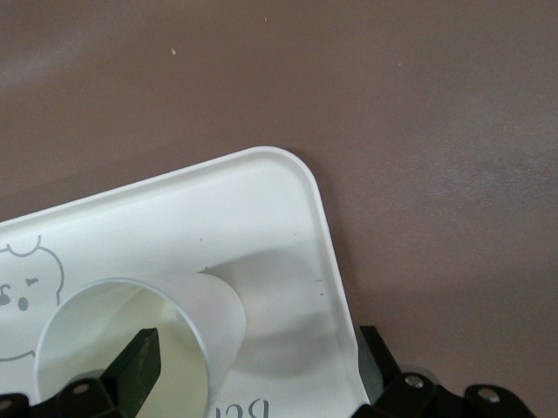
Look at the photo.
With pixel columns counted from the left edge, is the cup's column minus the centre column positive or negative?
negative

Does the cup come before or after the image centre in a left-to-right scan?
before

